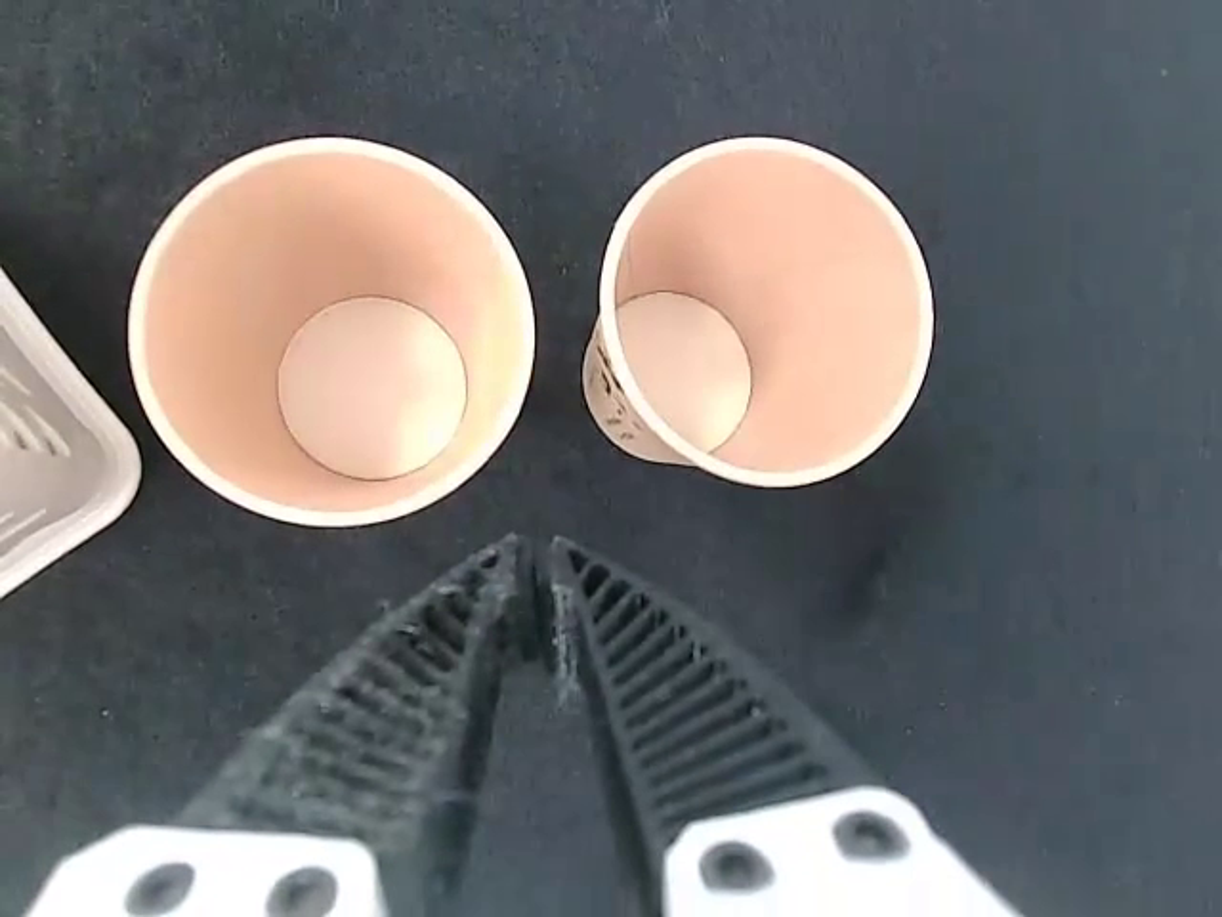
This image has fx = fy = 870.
The distance from the white basket at (69, 459) to the brown paper cup at (333, 325) is 75 millimeters.
Of the white basket and the brown paper cup at (333, 325), the lower depth value goes to the white basket.
Measured across, the brown paper cup at (333, 325) comes to 73 millimeters.
